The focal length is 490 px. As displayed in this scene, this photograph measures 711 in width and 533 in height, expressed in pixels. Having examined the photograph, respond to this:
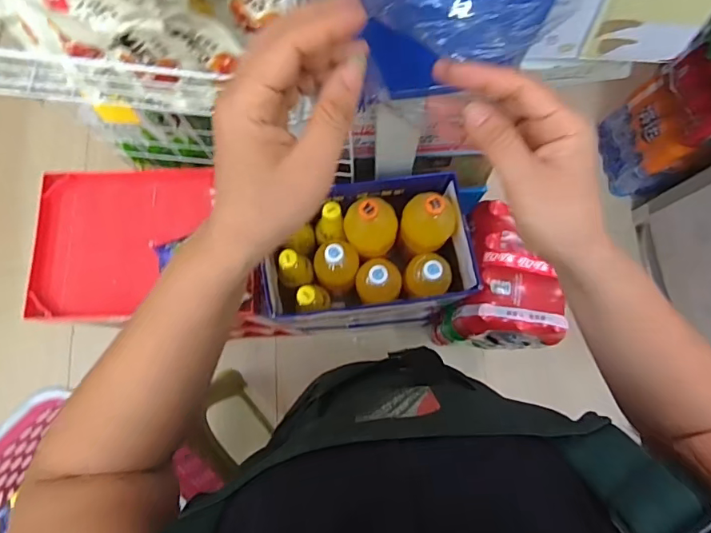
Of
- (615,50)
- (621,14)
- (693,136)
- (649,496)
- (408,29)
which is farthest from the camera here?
(693,136)

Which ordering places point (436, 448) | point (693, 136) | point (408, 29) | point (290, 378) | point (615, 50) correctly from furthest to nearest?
point (290, 378), point (693, 136), point (615, 50), point (408, 29), point (436, 448)

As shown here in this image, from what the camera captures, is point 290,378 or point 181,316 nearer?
point 181,316

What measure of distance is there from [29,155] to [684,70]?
6.307ft

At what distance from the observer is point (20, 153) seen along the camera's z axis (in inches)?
62.08

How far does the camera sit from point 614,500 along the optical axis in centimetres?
22.8

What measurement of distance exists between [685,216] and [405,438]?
132.9 centimetres

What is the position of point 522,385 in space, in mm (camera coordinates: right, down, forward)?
(472, 333, 1383)

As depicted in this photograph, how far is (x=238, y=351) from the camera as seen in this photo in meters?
1.40

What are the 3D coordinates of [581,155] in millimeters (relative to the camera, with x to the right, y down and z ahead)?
(127, -63, 268)

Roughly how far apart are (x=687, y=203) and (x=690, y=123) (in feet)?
0.69

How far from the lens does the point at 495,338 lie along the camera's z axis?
891 mm

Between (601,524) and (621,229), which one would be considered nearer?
(601,524)

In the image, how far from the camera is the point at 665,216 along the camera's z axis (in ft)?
4.36

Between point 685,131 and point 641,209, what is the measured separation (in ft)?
1.08

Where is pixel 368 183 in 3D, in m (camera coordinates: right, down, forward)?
(0.022, -0.142, 0.813)

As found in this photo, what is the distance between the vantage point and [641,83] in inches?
51.51

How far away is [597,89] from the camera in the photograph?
1.38 metres

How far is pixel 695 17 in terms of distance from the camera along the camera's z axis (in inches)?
17.52

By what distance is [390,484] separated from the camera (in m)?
0.25

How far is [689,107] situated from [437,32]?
106.0 cm

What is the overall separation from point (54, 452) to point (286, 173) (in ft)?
0.78

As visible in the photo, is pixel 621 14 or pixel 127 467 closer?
pixel 127 467
